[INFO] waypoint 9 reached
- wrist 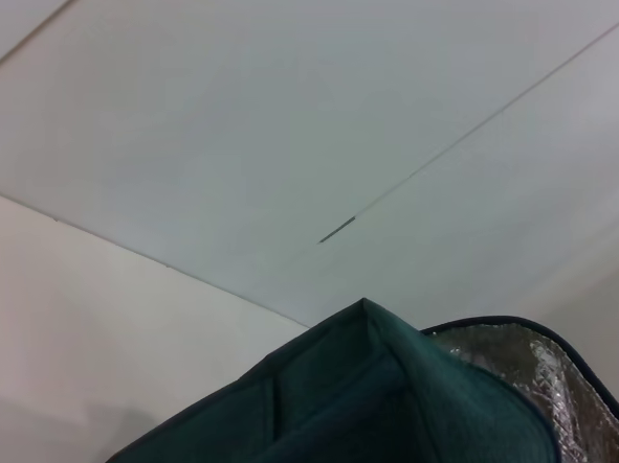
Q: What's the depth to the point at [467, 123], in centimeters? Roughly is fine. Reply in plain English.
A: It's 61 cm away.
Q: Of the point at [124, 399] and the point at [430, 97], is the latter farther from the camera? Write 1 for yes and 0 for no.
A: 1
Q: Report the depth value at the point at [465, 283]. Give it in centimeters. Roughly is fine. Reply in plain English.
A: 102 cm from the camera.
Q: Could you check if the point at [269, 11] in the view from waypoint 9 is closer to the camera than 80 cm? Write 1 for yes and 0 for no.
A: 1
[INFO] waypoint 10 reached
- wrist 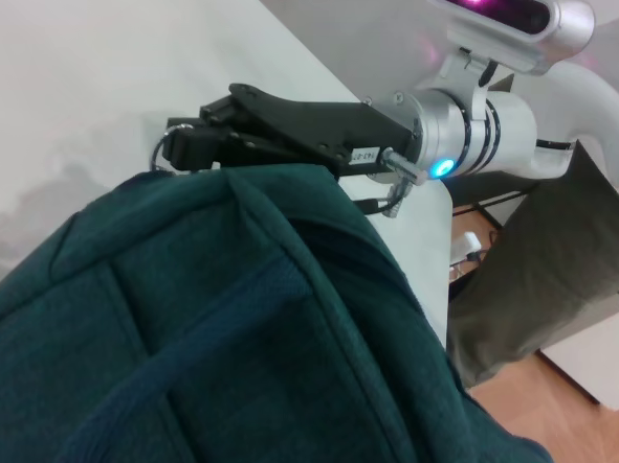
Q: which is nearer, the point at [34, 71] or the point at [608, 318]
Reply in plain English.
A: The point at [34, 71] is closest.
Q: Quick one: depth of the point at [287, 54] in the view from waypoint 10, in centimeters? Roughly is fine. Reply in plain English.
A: 66 cm, roughly.
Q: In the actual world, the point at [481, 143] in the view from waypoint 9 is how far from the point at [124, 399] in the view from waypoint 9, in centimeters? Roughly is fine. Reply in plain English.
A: Somewhere around 44 cm.
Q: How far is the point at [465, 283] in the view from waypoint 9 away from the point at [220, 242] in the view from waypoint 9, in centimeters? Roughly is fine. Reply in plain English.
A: Best guess: 56 cm.
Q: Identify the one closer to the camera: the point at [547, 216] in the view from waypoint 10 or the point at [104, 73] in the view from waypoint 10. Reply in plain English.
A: The point at [104, 73] in the view from waypoint 10, it seems.
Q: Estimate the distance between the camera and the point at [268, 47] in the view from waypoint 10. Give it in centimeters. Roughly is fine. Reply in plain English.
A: About 64 cm from the camera.
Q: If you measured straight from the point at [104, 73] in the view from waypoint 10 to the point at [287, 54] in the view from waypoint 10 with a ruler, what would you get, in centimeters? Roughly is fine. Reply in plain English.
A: roughly 25 cm
